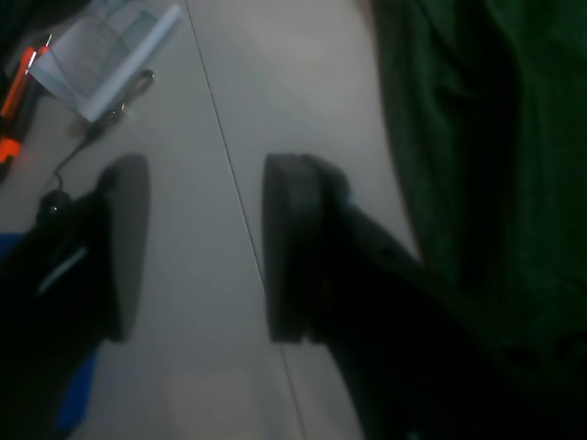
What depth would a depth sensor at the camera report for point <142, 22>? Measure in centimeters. 37 cm or so.
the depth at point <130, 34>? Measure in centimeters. Point <130, 34> sits about 37 cm away.
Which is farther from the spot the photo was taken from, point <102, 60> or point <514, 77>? Point <102, 60> is more distant.
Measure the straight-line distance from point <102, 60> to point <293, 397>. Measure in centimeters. Straight line: 32 cm.
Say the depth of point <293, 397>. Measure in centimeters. 25 cm.
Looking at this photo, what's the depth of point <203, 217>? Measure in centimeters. Point <203, 217> sits about 30 cm away.
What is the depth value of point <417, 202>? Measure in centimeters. It's about 27 cm away.
